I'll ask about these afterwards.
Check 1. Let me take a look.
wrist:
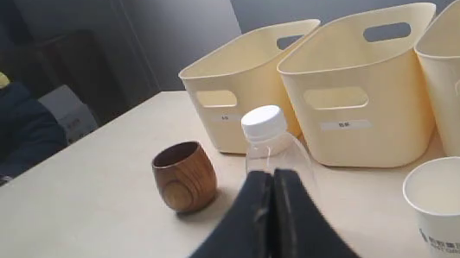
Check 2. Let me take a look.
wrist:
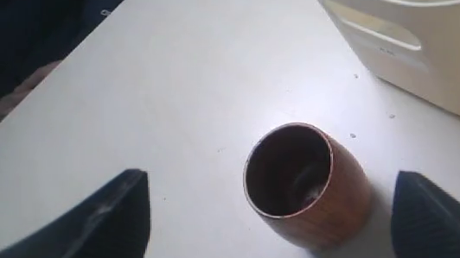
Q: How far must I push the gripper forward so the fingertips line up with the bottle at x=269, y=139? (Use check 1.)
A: 23.9cm.
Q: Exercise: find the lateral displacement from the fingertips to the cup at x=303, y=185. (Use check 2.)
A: Right: 2.4cm.
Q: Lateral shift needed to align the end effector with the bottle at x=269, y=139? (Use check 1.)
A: Left: 0.2cm.
